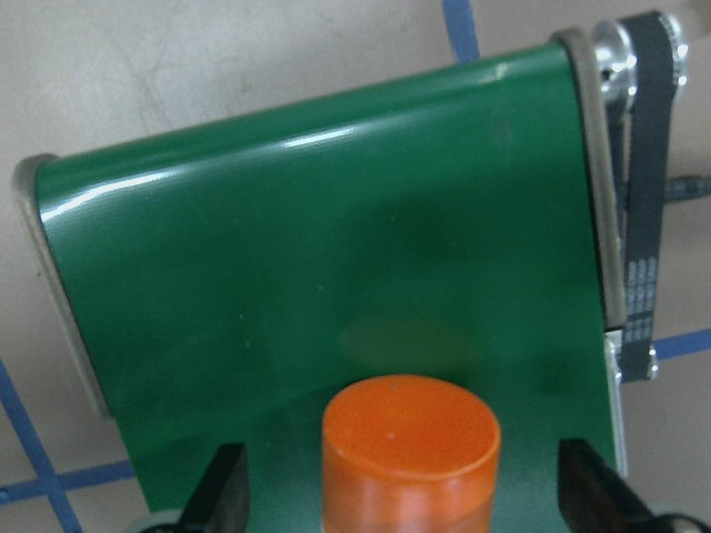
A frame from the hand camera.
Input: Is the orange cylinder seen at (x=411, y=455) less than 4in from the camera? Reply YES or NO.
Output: NO
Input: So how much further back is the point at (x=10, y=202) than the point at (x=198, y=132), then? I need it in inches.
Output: ~3.0in
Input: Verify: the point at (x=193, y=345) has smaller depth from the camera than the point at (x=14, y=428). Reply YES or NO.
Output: YES
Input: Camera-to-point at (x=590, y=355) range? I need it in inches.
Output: ~5.9in
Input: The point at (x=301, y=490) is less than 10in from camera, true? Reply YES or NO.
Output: YES
